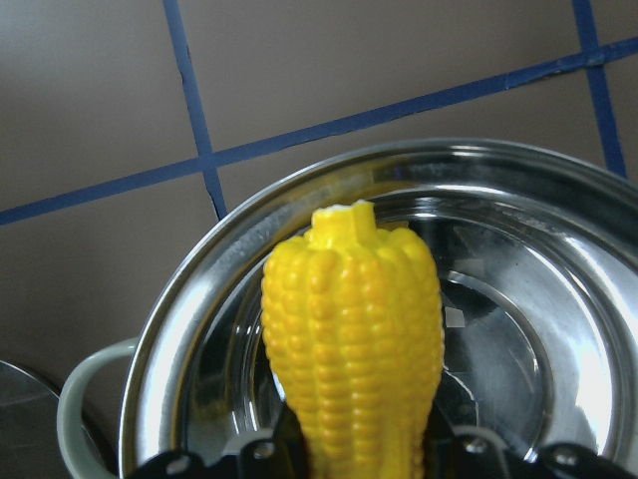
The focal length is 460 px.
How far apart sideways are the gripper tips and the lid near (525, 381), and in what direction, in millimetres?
right by 95
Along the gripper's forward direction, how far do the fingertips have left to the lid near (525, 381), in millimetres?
82
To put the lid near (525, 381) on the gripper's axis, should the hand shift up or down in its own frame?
down
